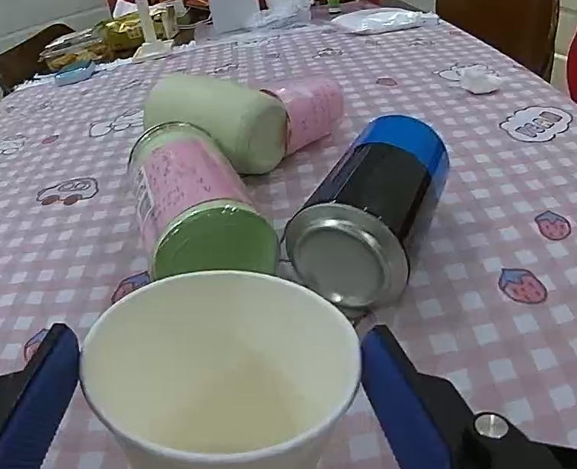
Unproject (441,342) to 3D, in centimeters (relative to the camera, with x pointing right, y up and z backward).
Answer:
(7.6, -5.3, -21.8)

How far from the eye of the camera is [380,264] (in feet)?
0.688

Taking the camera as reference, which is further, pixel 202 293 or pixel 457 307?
pixel 457 307

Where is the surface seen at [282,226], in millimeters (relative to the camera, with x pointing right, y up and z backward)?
(-4, 5, -311)

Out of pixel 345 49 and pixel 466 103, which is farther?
pixel 345 49

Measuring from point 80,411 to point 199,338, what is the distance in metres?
0.108

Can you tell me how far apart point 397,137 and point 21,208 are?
0.325 meters

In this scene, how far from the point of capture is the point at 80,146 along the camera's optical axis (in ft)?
1.549

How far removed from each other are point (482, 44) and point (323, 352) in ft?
2.078

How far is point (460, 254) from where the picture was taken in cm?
26.8

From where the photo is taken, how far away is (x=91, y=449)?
184 mm

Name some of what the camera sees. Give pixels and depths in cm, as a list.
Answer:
- blue-and-black can (380, 202): 21.4 cm
- pale green bottle (221, 118): 32.8 cm
- pink-and-green jar (198, 202): 22.1 cm
- white paper cup (221, 419): 14.6 cm

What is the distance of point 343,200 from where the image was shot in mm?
212

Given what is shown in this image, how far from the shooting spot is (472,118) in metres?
0.411

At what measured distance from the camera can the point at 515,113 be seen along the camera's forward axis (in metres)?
0.413

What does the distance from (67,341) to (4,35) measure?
4.809 ft

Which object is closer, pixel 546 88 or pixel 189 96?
pixel 189 96

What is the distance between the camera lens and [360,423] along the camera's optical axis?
0.189m
